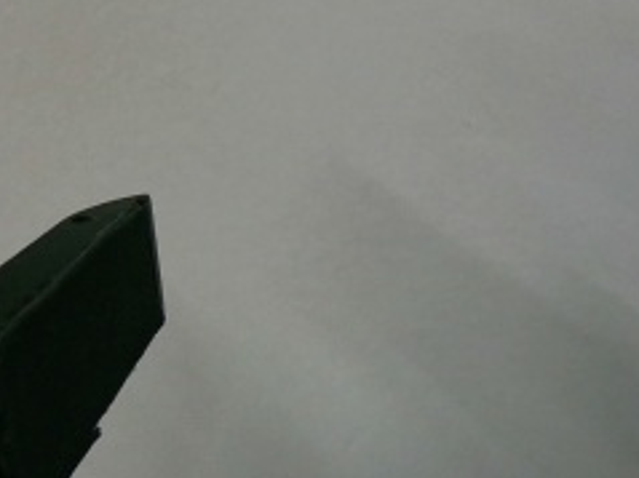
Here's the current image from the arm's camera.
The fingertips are 3.2 cm off the table.
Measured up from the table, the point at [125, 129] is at 0.0 cm.
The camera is 13.3 cm above the table.
